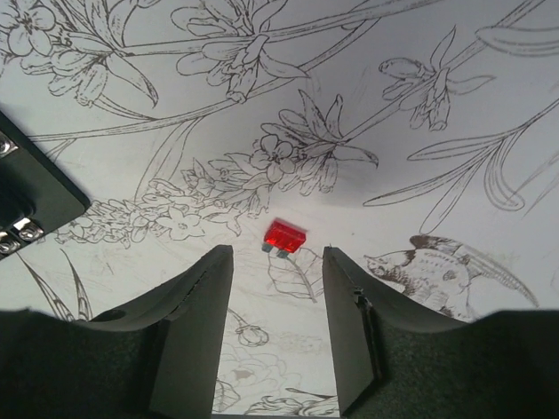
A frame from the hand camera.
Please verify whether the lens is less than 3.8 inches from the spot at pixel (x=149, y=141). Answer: No
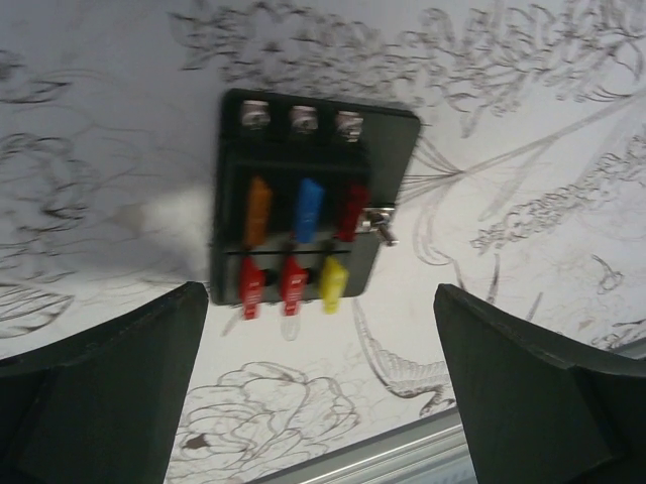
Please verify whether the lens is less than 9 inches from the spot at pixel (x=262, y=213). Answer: Yes
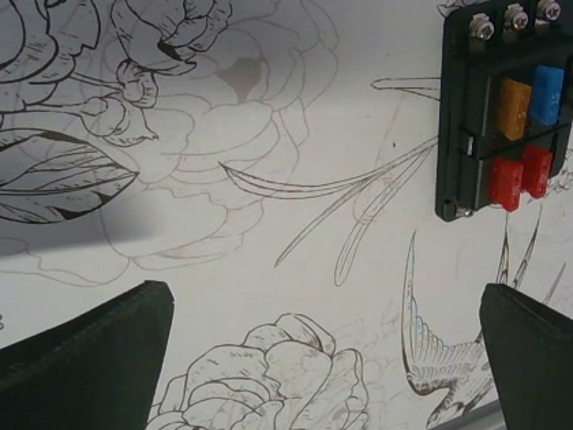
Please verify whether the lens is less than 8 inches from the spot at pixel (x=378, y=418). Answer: No
